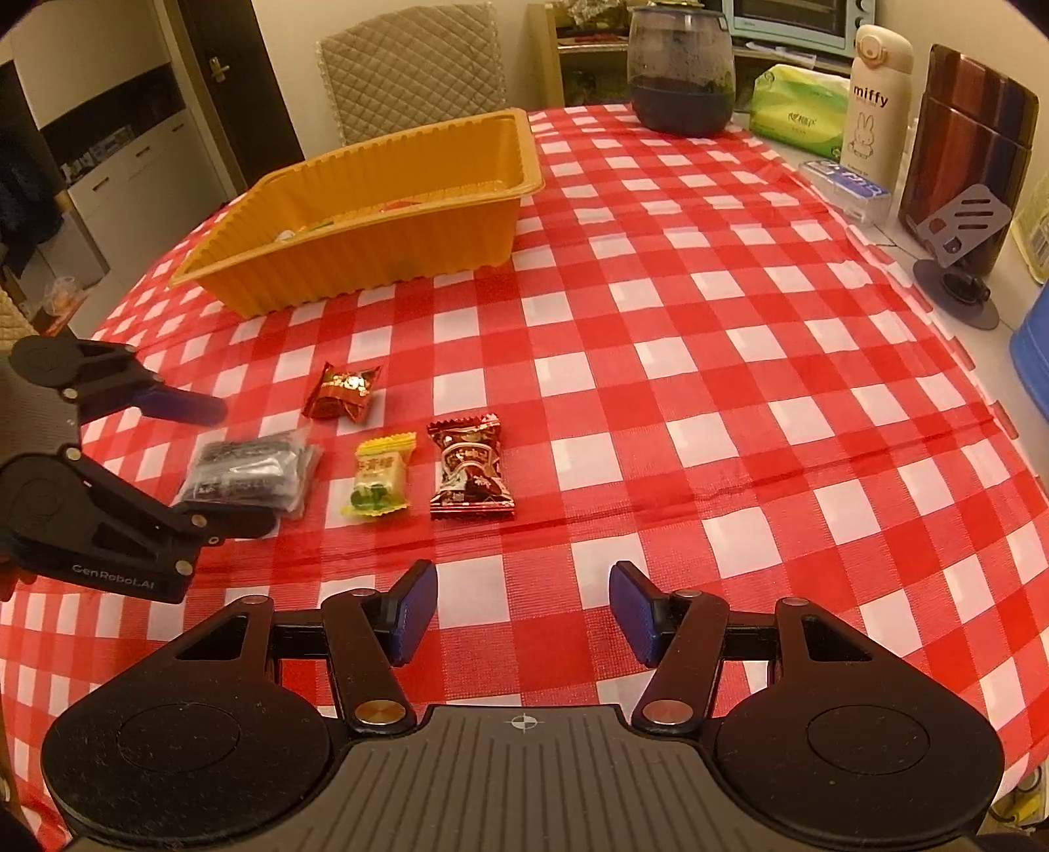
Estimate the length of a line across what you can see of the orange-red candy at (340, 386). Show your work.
True span ≈ 2.6 cm
Edge pixels: (338, 418), (342, 369)
Apparent span = √((342 - 338)² + (418 - 369)²) = 49 px
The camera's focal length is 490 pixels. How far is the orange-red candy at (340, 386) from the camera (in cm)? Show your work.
Depth = focal length × true span / apparent span = 490 × 2.6 / 49 = 26.0 cm
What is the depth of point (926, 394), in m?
0.21
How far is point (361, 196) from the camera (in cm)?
41.2
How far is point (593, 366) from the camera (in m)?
0.25
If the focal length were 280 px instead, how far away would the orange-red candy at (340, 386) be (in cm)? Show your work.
Depth = focal length × true span / apparent span = 280 × 2.6 / 49 = 14.9 cm
